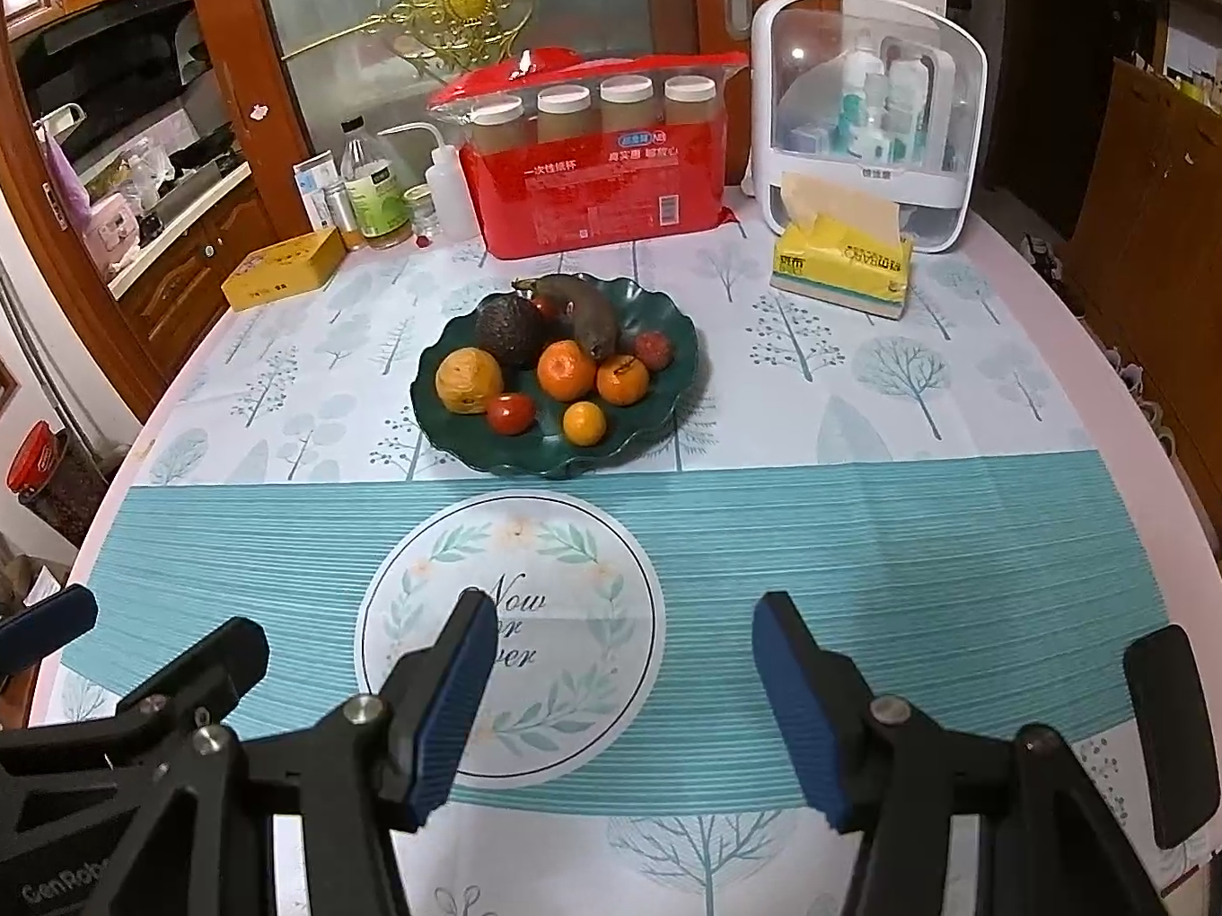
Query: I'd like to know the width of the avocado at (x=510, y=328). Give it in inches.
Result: Approximately 2.3 inches
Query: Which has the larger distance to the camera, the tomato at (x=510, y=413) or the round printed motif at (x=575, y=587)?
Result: The tomato
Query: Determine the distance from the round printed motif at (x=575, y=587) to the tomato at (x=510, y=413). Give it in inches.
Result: Approximately 5.6 inches
